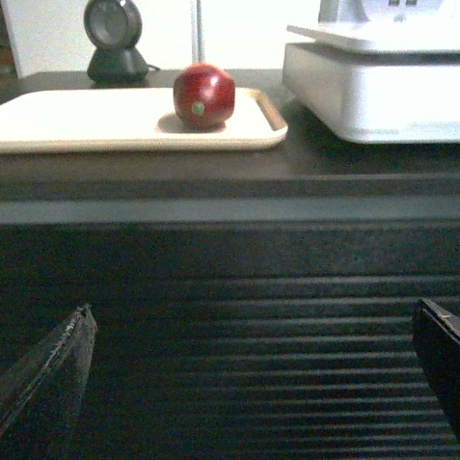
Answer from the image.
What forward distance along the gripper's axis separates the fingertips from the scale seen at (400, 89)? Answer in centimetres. 21.7 centimetres
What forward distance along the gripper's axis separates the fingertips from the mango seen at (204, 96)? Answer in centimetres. 29.2 centimetres
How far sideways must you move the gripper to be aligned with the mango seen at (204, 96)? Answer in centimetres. 1.8 centimetres to the left
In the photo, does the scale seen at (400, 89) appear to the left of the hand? no
